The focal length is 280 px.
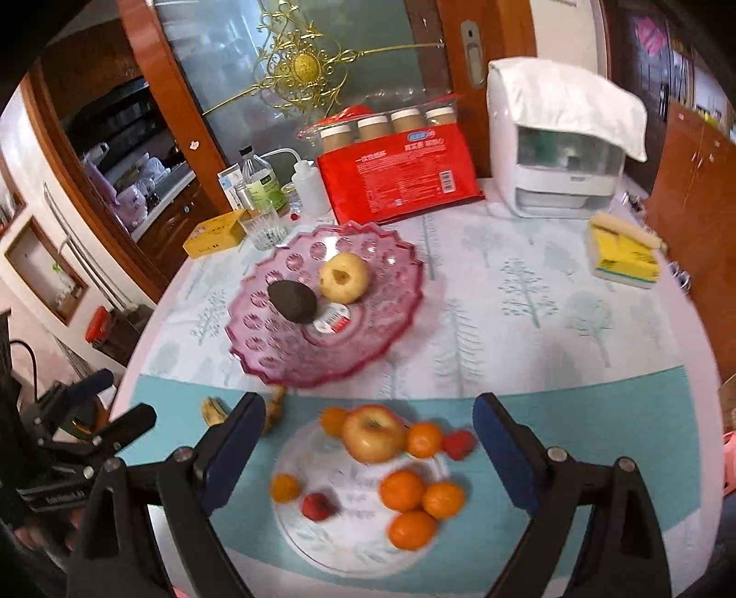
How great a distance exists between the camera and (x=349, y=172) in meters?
0.441

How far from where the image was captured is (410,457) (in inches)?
10.74

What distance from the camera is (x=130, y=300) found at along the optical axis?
1176 millimetres

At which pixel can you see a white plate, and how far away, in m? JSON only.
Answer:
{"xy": [350, 548], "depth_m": 0.222}

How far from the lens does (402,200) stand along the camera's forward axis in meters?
0.472

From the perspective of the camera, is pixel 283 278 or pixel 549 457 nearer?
pixel 549 457

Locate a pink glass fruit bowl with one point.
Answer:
(387, 322)

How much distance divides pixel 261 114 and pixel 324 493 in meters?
0.761

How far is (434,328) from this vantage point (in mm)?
362

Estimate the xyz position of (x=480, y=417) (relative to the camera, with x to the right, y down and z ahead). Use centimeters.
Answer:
(4.5, 4.1, 10.3)

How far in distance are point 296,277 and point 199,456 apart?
0.394m

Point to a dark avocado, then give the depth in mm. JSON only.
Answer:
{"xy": [292, 300], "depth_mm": 377}

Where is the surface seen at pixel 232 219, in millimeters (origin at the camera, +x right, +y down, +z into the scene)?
(-336, -239, 604)

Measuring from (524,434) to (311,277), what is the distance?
408mm

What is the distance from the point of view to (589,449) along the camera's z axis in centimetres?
21.7

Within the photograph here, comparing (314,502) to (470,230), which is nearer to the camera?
(314,502)

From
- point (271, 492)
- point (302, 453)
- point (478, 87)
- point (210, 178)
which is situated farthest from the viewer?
point (210, 178)

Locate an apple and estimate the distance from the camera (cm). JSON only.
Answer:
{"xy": [374, 433], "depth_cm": 24.4}

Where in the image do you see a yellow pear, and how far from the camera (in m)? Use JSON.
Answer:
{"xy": [344, 277], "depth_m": 0.383}

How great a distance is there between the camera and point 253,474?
0.956ft

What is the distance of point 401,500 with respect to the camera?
8.66 inches

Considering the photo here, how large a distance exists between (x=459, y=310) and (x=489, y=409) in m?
0.286
